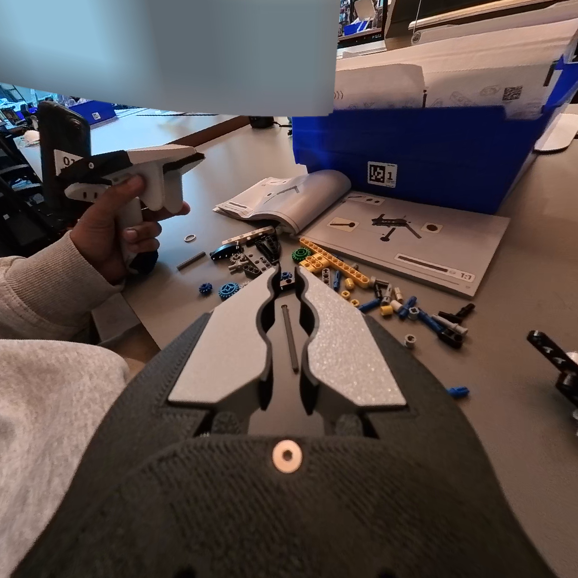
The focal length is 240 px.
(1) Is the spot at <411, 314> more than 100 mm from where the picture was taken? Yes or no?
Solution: yes
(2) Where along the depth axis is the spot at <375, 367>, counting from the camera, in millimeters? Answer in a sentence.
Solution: The distance from the camera to the spot at <375, 367> is 74 mm.
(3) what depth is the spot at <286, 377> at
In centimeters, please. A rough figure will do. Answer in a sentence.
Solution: Seen from the camera, the spot at <286, 377> lies at a depth of 18 cm.
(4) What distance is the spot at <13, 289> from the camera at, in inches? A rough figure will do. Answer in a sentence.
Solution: The spot at <13, 289> sits 9 in from the camera.
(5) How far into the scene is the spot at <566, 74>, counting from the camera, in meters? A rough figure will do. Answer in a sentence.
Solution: The spot at <566, 74> appears at a camera distance of 0.29 m.
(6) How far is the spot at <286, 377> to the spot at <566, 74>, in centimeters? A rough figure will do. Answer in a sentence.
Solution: A straight line from the spot at <286, 377> to the spot at <566, 74> would be 47 cm long.
